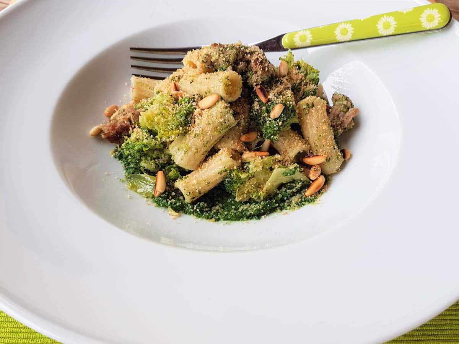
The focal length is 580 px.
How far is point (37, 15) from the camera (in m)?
0.361
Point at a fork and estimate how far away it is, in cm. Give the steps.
Pixel: (322, 35)
Edges: (131, 65), (450, 14)
Apparent span = sqrt((450 - 131)**2 + (65 - 14)**2) = 323 px
Real span ~ 18.5 cm
Distance = focal length * real span / apparent span = 580 * 18.5 / 323 = 33.2 cm
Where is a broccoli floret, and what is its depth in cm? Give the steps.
Pixel: (260, 178)
Edges: (225, 186), (300, 168)
Apparent span = sqrt((300 - 225)**2 + (186 - 168)**2) = 77 px
Real span ~ 4.3 cm
Distance = focal length * real span / apparent span = 580 * 4.3 / 77 = 32.4 cm
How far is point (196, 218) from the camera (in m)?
0.324
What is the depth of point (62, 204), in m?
0.294
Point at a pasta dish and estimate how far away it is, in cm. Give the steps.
Pixel: (229, 135)
Edges: (91, 135), (352, 125)
Apparent span = sqrt((352 - 91)**2 + (135 - 125)**2) = 261 px
Real span ~ 14.6 cm
Distance = focal length * real span / apparent span = 580 * 14.6 / 261 = 32.4 cm
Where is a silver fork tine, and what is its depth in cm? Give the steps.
Pixel: (165, 50)
Edges: (130, 50), (201, 47)
Apparent span = sqrt((201 - 130)**2 + (50 - 47)**2) = 71 px
Real span ~ 4.6 cm
Distance = focal length * real span / apparent span = 580 * 4.6 / 71 = 37.6 cm
